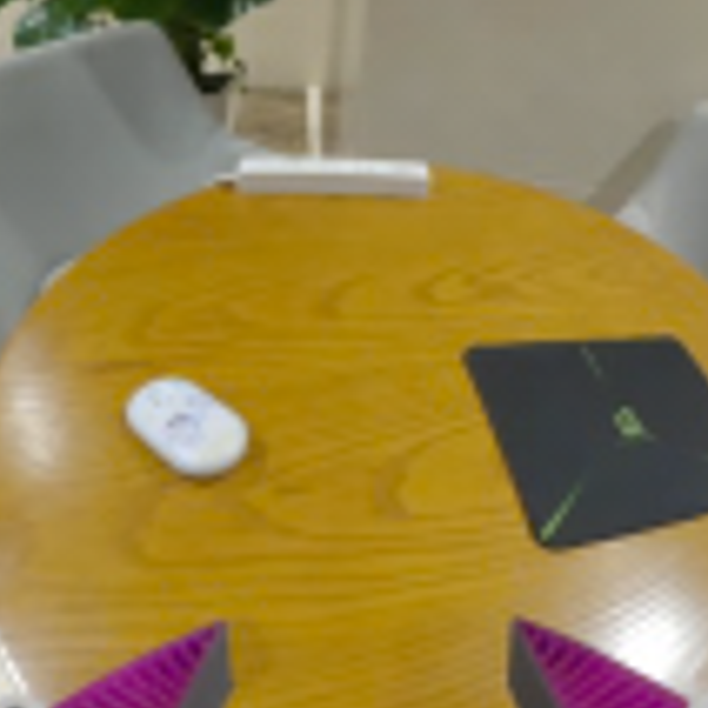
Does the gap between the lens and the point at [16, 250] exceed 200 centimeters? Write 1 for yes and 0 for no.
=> 0
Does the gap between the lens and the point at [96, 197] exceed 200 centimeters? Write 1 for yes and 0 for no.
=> 0
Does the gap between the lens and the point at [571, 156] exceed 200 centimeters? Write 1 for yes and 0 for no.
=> 0
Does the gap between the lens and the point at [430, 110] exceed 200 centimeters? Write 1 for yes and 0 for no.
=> 0
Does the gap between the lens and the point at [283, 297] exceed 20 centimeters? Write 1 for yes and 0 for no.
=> 1
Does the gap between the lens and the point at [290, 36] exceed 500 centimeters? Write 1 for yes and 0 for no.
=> 0
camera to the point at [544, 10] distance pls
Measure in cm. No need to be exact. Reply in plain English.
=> Along the camera's viewing axis, the point at [544, 10] is 96 centimeters out.
